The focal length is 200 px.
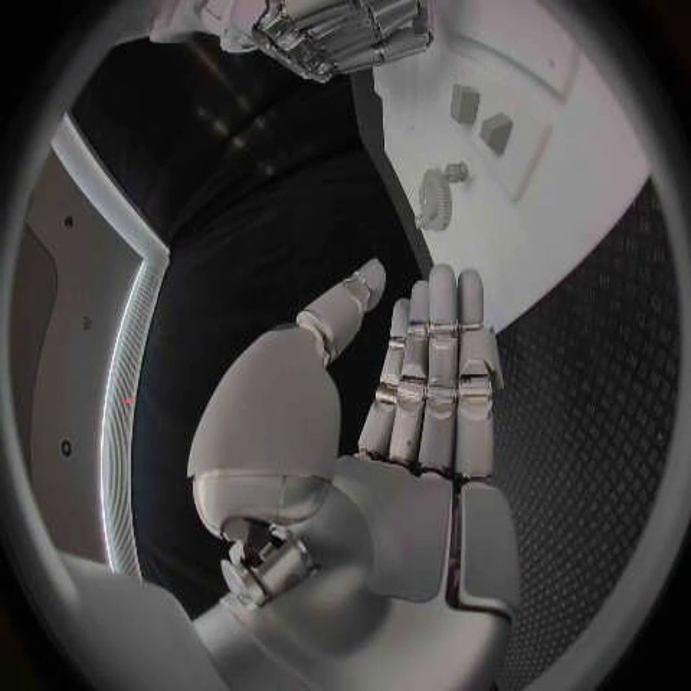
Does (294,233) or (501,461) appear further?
(294,233)

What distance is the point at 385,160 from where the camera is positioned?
37.4 centimetres

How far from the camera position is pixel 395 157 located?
0.996ft

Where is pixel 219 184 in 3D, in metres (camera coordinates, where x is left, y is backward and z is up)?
(0.994, -1.118, 0.996)

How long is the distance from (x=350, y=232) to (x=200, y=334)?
100.6 cm

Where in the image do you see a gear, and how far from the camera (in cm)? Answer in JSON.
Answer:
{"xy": [436, 189], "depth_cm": 17.7}

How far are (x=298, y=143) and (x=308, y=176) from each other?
0.209m

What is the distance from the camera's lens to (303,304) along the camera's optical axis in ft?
2.875

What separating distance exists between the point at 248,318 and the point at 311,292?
0.362 metres

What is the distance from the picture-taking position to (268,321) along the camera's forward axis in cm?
89.1

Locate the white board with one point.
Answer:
(576,189)

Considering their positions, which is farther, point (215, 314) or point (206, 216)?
point (206, 216)

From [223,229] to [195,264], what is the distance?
32.2 centimetres

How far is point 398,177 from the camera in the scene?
32.9 centimetres

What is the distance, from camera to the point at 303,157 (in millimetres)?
1145

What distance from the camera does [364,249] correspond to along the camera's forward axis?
898 mm

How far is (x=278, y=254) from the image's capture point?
1005 mm

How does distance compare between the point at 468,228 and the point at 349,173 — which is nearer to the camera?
the point at 468,228

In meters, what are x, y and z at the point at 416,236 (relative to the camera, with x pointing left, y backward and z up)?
(-0.131, -0.333, 0.164)
